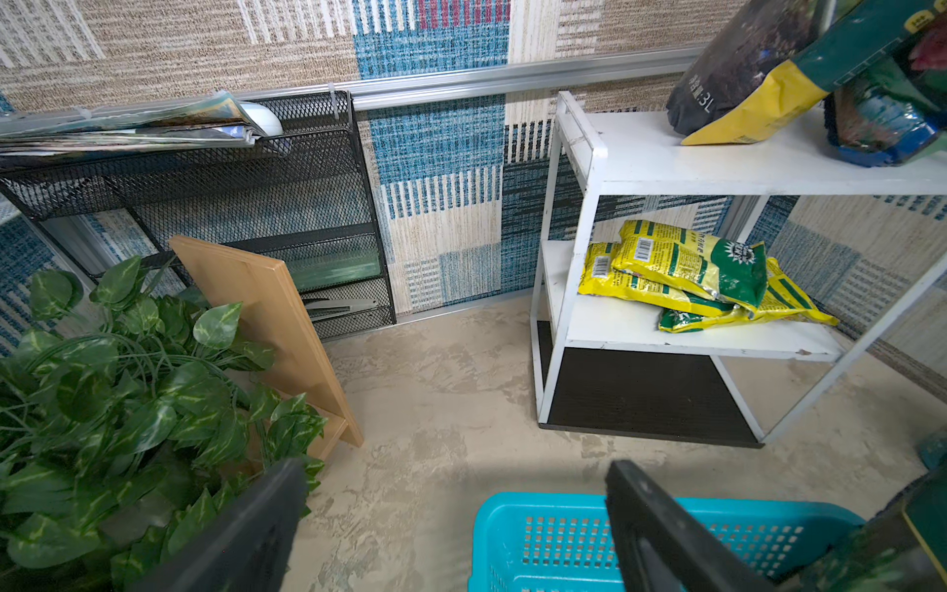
* **the wooden stand near <235, 276> L-R distance from jaws:** left by 8.6 inches
* **the basket near <544, 547> distance from fingertips:** 12.8 inches
* **the bag near <715, 268> distance along gripper axis:** 10.2 inches
* **the wooden stand near <235, 276> distance along gripper axis:** 9.2 inches
